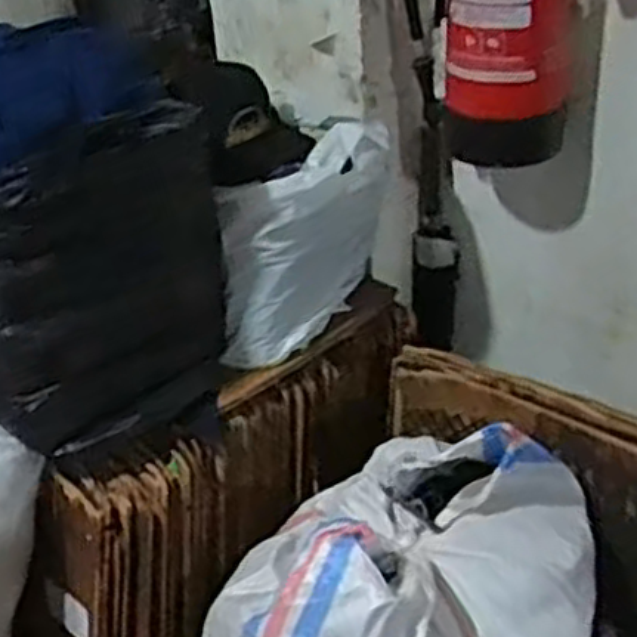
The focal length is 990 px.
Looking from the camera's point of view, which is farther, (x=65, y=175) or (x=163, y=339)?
(x=163, y=339)

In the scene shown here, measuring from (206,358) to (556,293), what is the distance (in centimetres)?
61.8

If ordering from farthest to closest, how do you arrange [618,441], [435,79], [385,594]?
[435,79] > [618,441] > [385,594]

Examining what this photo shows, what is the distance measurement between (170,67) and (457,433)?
0.788 meters

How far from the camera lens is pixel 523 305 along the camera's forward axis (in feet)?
5.549

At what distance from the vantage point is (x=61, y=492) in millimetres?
1239

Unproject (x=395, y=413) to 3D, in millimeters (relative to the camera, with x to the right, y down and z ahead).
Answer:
(113, 141, 1502)

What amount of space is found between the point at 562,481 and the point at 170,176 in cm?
62.3

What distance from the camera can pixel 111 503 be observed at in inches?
48.43

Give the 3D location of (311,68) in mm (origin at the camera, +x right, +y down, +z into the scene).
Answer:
(-13, -391, 1545)

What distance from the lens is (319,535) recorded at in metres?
1.071

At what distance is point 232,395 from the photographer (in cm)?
136.6

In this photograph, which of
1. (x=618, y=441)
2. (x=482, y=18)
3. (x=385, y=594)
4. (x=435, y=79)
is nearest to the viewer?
(x=385, y=594)

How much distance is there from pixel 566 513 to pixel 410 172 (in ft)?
2.156

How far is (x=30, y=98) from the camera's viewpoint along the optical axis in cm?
113.4

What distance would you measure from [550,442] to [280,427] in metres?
0.366

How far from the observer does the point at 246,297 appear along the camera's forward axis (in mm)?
1362

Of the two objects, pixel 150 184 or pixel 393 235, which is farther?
pixel 393 235

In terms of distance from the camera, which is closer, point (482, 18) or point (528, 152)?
point (482, 18)

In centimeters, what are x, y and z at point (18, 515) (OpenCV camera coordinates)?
(-38.3, 25.1, 123.6)

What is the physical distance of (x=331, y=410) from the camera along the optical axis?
4.897 ft

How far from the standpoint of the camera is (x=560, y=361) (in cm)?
167.6

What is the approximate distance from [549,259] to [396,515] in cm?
60.0
